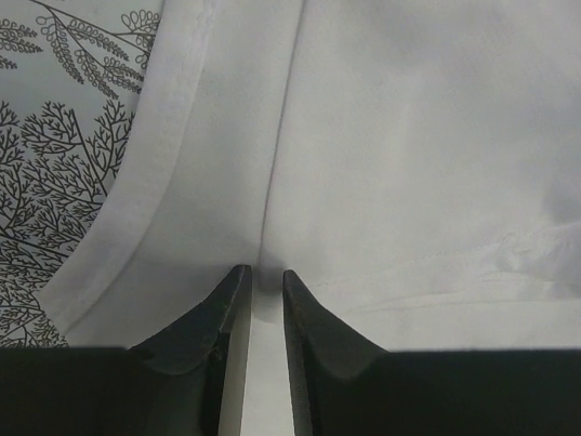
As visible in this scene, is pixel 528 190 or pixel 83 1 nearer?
pixel 83 1

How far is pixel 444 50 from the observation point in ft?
0.46

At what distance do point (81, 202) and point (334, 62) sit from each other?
3.47 inches

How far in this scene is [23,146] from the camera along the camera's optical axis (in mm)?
114

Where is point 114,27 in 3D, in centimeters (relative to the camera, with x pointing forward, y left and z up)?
(10.9, 4.6, 5.0)

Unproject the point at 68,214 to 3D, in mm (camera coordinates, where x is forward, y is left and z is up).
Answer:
(126, 68, 1)

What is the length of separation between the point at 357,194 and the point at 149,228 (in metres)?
0.07

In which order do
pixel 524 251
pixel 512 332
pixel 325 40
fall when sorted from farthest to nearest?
pixel 512 332, pixel 524 251, pixel 325 40

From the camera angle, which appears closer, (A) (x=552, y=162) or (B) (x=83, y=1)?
(B) (x=83, y=1)

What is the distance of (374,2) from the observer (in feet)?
0.42

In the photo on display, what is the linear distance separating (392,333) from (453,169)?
7.7cm

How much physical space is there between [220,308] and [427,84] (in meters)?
0.10

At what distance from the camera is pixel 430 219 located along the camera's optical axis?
0.539ft

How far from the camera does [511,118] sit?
0.16 metres

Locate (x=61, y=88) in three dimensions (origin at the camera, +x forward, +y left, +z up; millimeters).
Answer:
(111, 62, 35)

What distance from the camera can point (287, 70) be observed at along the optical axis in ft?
0.42

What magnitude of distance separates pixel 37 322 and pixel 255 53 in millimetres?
113

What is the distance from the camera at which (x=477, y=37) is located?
0.14 m

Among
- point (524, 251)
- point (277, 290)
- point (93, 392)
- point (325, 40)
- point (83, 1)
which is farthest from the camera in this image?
point (524, 251)

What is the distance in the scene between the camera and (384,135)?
0.15 metres

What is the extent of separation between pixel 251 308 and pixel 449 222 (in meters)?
0.08

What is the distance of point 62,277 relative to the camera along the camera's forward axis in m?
0.13

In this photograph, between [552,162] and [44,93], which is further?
[552,162]
